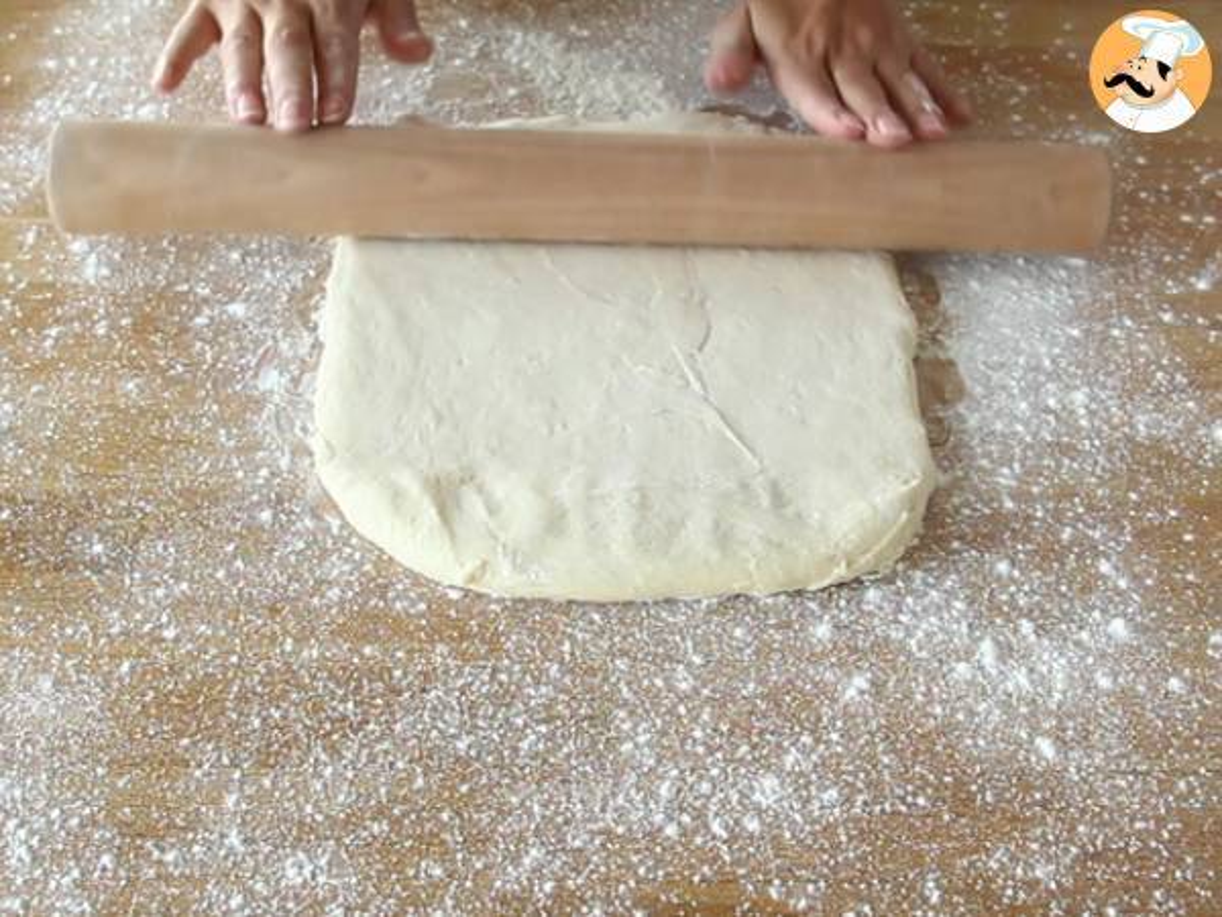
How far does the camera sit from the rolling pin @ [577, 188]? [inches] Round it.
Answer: I'd estimate 29 inches.
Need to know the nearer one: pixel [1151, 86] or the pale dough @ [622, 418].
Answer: Should be the pale dough @ [622, 418].
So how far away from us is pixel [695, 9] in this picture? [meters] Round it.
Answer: 0.88 meters.
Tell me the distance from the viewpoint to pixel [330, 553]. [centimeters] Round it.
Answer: I'd say 72 centimeters.
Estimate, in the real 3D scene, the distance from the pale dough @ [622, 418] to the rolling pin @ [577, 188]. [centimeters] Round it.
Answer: About 10 centimeters.
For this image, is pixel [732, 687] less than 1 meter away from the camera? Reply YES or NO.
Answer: YES
